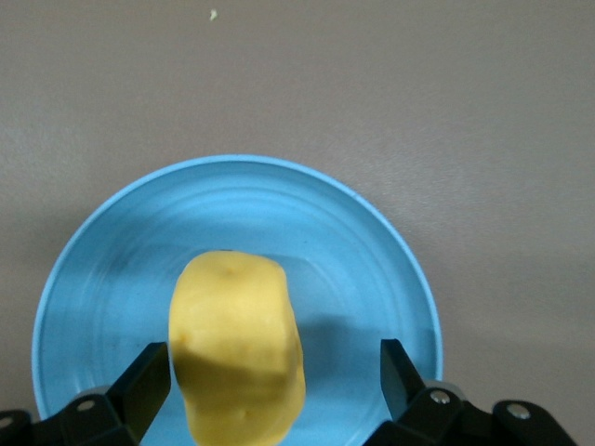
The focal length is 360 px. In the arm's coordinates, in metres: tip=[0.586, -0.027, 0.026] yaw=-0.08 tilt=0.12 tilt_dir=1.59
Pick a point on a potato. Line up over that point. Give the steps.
Potato: at (236, 348)
Spot straight below the gripper: (276, 355)
Offset right in the image ≈ -0.014 m
Offset up in the image ≈ 0.011 m
Image right, in the arm's axes = (cos(yaw), sin(yaw)) = (cos(-0.08), sin(-0.08)) = (0.997, -0.080)
Image up, in the arm's axes = (-sin(yaw), cos(yaw)) = (0.080, 0.997)
Move = offset right × image right + offset up × image up = -0.014 × (0.997, -0.080) + 0.011 × (0.080, 0.997) = (-0.013, 0.012) m
Goal = tip + move = (0.586, -0.027) + (-0.013, 0.012) = (0.573, -0.015) m
Distance to move = √((-0.013)² + 0.012²) = 0.018 m
Already lined up (within 0.02 m)? 0.018 < 0.02, so yes
